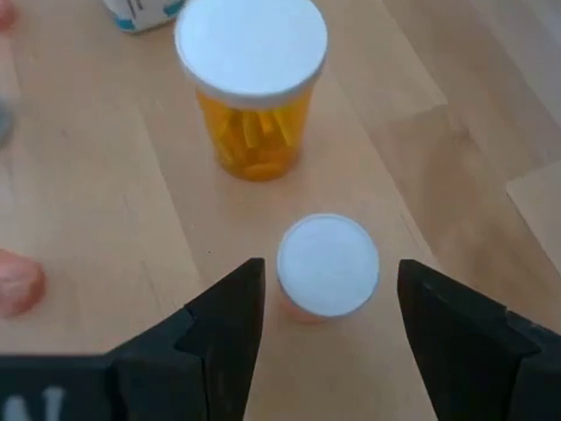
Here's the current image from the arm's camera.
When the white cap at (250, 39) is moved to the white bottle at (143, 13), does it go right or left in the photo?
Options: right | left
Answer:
left
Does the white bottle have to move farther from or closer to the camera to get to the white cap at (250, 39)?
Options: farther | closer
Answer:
closer
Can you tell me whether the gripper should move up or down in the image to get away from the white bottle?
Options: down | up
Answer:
down
